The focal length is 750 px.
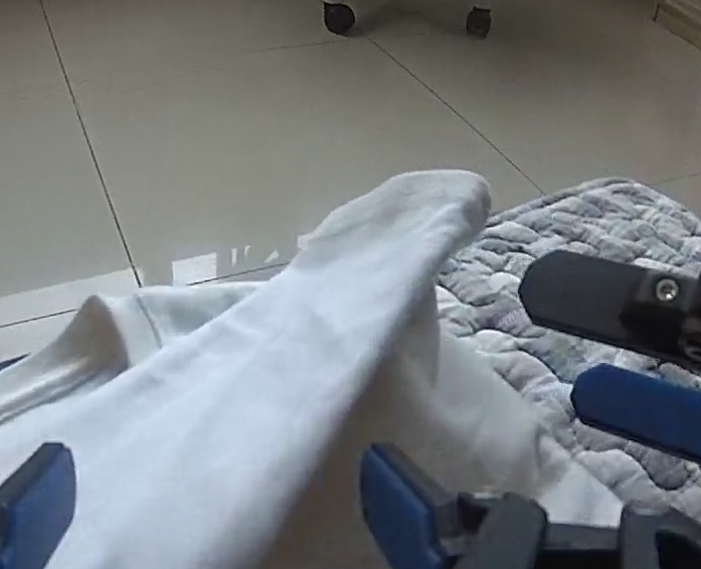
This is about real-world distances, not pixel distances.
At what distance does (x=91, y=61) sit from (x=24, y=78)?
0.422 ft

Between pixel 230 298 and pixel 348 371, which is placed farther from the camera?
pixel 230 298

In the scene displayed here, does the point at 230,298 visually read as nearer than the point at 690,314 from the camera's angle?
No

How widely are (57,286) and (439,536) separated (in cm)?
83.6

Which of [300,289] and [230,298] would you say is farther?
[230,298]

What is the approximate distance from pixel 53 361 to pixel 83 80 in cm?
112.9

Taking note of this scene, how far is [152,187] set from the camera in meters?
1.015

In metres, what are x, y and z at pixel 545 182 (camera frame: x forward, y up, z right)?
(1.129, 0.154, 0.304)

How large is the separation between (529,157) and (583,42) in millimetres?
585

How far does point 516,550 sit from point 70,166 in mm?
1060

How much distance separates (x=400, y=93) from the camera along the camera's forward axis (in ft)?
4.211

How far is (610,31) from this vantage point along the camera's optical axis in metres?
1.675

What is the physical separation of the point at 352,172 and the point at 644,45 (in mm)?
982

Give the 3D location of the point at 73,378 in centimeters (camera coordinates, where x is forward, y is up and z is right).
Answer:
(22.9, -3.1, -8.8)

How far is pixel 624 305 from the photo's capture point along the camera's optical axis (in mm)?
150

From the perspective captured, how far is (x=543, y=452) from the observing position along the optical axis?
207 mm

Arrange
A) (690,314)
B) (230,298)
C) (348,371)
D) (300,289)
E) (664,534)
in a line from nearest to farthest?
(664,534) → (690,314) → (348,371) → (300,289) → (230,298)

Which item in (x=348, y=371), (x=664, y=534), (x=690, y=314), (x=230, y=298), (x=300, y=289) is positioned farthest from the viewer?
(x=230, y=298)

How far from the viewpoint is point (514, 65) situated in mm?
1438

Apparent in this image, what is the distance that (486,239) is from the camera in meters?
0.317

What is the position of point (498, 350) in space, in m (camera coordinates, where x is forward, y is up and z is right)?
(0.258, -0.023, 0.052)

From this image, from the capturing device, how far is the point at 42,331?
79.8 centimetres

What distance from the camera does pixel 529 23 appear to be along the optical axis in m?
1.626
